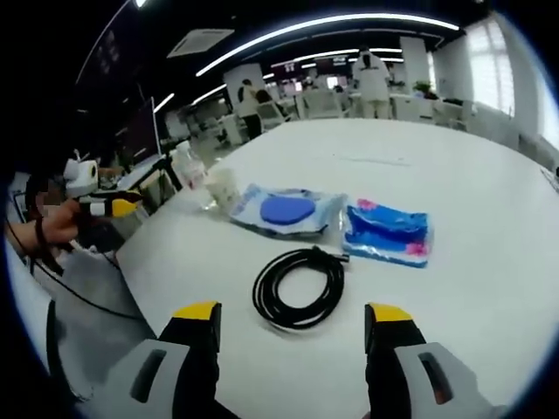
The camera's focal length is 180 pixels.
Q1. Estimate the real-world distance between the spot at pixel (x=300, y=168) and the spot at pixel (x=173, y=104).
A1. 5.485 meters

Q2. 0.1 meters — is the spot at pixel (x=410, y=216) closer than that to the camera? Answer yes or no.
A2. no

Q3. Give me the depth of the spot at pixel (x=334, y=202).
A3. 0.313 meters

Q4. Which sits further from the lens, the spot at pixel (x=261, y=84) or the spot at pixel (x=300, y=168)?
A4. the spot at pixel (x=261, y=84)

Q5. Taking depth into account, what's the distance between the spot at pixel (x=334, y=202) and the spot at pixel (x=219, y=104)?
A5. 5.103 meters

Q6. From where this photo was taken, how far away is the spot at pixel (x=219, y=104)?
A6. 3.991 meters

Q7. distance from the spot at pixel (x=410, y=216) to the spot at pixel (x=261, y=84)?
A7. 4.636 meters

